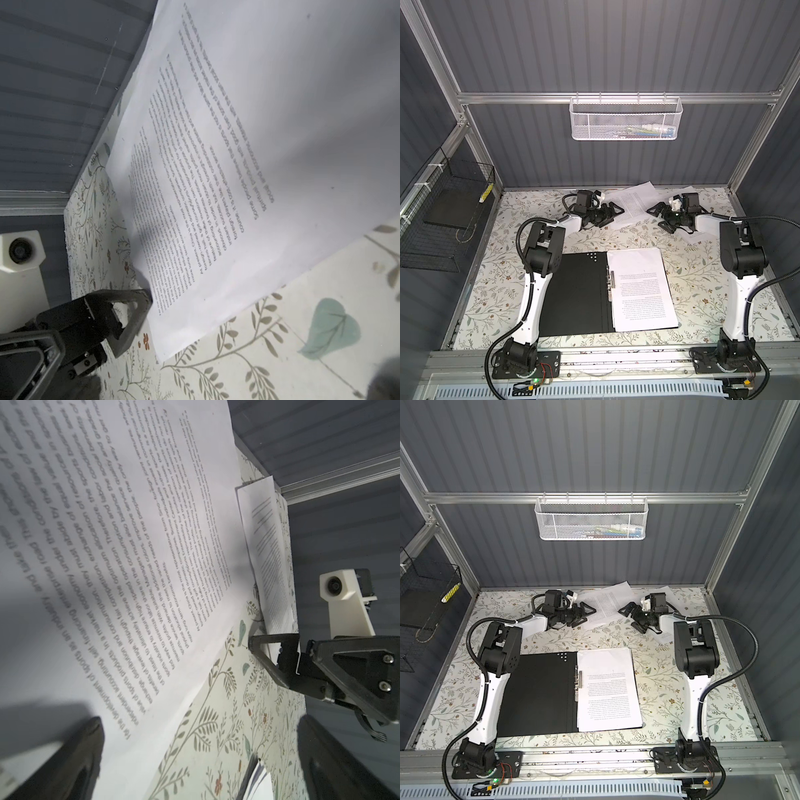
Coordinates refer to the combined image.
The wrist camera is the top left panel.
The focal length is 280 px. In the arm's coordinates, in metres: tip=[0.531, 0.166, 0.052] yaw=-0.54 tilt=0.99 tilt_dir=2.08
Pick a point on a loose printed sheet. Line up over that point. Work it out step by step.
Loose printed sheet: at (280, 165)
Spot straight below the gripper: (305, 358)
Gap right in the picture: about -0.011 m
Gap up in the picture: about 0.079 m
Picture right, in the arm's axes = (cos(yaw), sin(yaw)) = (cos(-0.54), sin(-0.54)) = (0.858, -0.514)
Picture up, in the arm's axes = (-sin(yaw), cos(yaw)) = (0.514, 0.858)
Move = gap right * picture right + gap up * picture up = -0.011 * (0.858, -0.514) + 0.079 * (0.514, 0.858) = (0.031, 0.073) m
Goal = tip + move = (0.531, 0.166) + (0.031, 0.073) = (0.562, 0.239) m
Distance to move = sqrt(0.031^2 + 0.073^2) = 0.079 m
Lined up already (within 0.02 m)? 0.079 >= 0.02, so no
